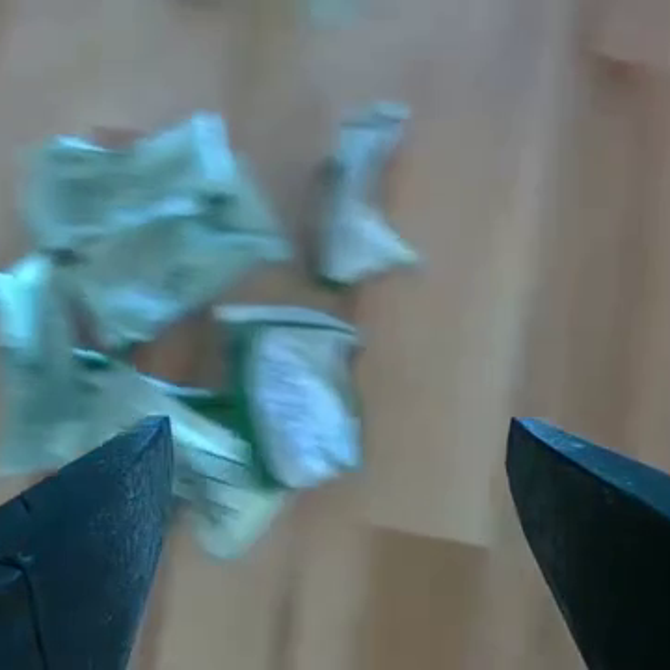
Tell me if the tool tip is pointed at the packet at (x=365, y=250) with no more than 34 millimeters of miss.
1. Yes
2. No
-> 1
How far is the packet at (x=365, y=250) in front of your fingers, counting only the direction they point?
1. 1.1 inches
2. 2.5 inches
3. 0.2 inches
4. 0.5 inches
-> 2
